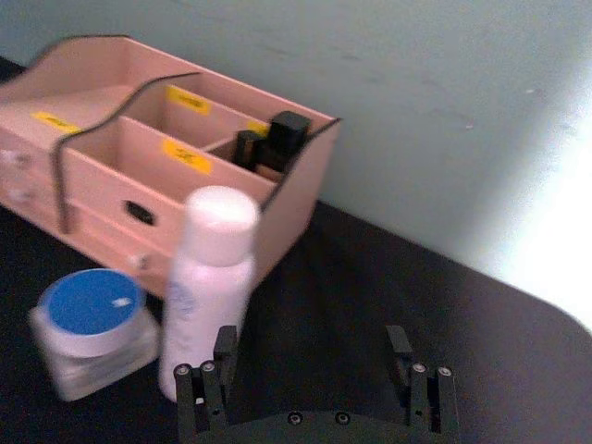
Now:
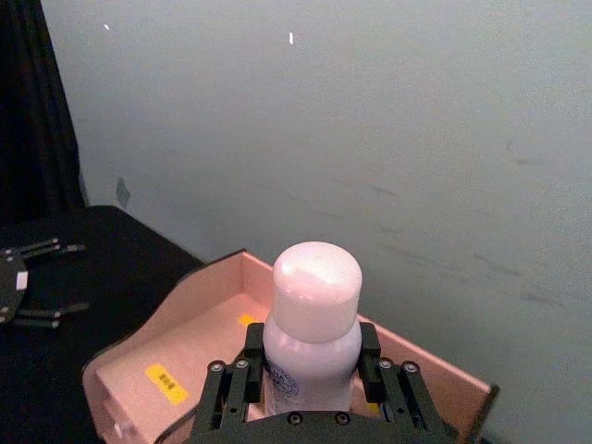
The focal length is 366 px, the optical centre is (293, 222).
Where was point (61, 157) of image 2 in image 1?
out of view
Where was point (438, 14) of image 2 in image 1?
out of view
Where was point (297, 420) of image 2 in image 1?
on the gripper
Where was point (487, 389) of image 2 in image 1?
[331, 119]
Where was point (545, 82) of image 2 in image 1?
out of view
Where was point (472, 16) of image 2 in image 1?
out of view
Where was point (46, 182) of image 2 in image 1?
out of view
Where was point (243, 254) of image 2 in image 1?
[126, 39]
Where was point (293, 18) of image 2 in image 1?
out of view
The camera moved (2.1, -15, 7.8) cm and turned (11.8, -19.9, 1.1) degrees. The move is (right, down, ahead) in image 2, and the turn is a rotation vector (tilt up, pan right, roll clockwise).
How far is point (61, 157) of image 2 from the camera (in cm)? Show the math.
Match in image 1: out of view, so can't triangulate
Estimated depth ≈ 87.5 cm
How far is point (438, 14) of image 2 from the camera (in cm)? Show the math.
Match in image 1: out of view, so can't triangulate
Estimated depth ≈ 29.5 cm
